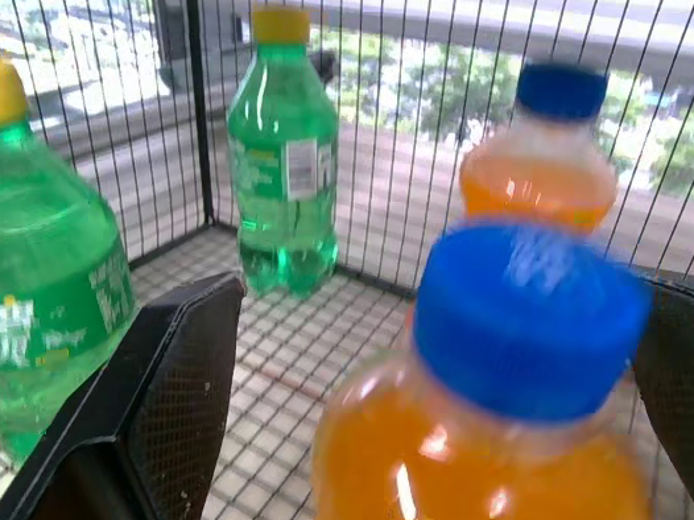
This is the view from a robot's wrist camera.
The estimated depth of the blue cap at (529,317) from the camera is 6.5 cm.
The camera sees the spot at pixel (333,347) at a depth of 29.4 cm.
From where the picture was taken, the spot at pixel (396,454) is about 7.6 cm away.
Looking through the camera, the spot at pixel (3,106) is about 15.5 cm away.
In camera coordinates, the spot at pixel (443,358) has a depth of 7.2 cm.
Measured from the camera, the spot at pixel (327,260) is 35.3 cm away.
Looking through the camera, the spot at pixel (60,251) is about 17.1 cm away.
